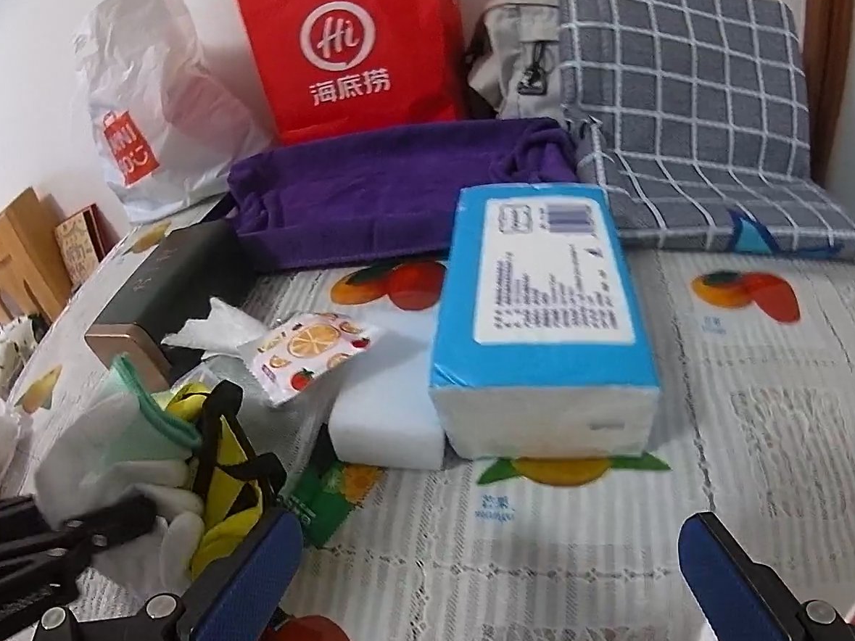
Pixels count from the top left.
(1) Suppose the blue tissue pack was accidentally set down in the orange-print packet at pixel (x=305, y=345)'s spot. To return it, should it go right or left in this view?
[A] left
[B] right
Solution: B
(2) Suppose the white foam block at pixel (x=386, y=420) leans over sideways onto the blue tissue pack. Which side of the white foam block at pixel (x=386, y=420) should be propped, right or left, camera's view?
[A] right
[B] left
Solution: A
